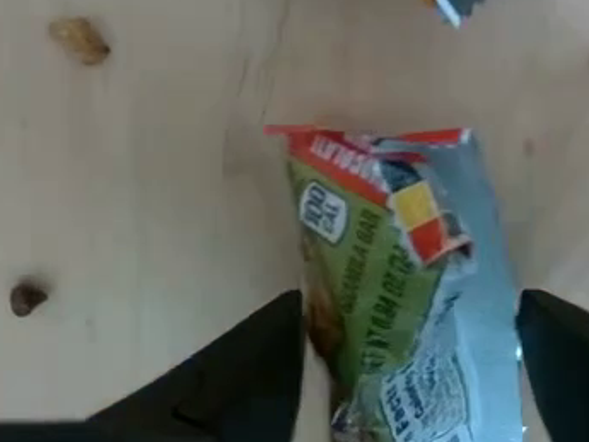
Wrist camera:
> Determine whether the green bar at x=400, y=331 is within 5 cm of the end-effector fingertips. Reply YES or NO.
YES
